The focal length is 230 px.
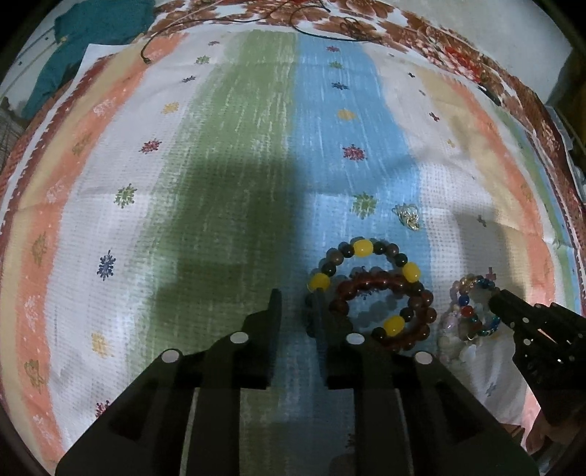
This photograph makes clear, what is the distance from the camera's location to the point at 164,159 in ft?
0.525

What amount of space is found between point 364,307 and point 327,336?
66 mm

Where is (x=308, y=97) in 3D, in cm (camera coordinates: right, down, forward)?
(1.3, -15.6, 20.8)

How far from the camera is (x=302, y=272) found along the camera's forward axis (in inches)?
5.64

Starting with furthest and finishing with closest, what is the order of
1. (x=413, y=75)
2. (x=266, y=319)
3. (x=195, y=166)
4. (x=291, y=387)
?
(x=413, y=75)
(x=195, y=166)
(x=291, y=387)
(x=266, y=319)

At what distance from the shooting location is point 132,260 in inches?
4.97

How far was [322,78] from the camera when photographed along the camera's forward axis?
22.6 centimetres

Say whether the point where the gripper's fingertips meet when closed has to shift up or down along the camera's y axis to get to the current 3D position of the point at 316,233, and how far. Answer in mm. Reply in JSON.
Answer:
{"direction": "up", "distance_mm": 41}

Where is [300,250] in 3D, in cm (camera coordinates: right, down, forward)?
(0.2, 0.6, 14.8)

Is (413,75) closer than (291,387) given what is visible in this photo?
No

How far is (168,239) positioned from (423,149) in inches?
9.84

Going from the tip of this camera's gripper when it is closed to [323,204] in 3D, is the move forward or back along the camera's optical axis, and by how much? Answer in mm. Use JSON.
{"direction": "forward", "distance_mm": 30}

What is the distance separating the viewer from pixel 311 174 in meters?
0.170

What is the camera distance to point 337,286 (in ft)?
0.469

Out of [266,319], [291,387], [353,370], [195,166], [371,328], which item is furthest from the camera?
[195,166]

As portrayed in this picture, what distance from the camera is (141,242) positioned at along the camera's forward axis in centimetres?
13.2

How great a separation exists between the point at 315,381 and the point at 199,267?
102mm

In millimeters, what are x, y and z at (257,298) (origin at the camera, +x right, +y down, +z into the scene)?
(-24, 35, 133)

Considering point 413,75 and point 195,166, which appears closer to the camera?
point 195,166

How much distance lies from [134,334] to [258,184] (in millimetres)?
139

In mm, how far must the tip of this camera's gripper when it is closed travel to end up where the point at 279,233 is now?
46

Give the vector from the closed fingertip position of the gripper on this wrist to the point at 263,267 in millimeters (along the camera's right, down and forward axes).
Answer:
(-21, -19, 10)

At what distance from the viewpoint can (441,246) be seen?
161 millimetres

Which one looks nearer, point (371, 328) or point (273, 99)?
point (371, 328)

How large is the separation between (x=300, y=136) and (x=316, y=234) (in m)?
0.096

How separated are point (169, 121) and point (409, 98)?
0.303 meters

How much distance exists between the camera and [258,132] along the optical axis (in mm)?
181
